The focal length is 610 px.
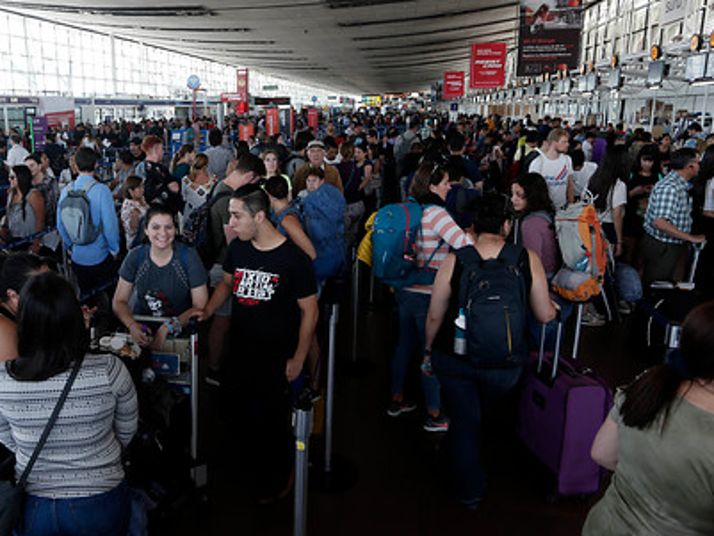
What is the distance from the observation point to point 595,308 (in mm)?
6875

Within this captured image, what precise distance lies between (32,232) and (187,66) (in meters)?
62.1

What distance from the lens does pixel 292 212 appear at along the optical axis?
14.2 ft

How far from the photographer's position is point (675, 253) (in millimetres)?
5880

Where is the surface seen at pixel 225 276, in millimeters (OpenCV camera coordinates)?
(-753, 50, 3422)

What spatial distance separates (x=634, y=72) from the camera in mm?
16290

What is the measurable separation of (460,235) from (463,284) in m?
0.89

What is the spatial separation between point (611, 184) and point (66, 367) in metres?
5.78

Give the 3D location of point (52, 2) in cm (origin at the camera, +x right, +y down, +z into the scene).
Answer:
(-1482, -1295, 2831)

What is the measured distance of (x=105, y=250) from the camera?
4.96 meters

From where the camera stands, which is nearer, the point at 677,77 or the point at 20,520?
the point at 20,520

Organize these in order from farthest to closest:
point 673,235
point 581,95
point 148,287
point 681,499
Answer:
1. point 581,95
2. point 673,235
3. point 148,287
4. point 681,499

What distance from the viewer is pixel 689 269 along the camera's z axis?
6639mm

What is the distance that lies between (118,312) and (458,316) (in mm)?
1835

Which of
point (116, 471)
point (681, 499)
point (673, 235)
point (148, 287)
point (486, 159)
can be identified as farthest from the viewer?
point (486, 159)

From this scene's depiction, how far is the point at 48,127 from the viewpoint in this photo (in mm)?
18666

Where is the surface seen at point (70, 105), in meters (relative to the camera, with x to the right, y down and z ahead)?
(-10.80, -6.12, 21.97)

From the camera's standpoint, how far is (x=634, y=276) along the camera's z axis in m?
5.35

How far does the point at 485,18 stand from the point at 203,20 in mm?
16640

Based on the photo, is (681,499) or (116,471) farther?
(116,471)

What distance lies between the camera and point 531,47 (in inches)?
769

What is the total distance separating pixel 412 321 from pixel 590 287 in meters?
1.23

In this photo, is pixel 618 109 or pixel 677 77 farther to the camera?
pixel 618 109
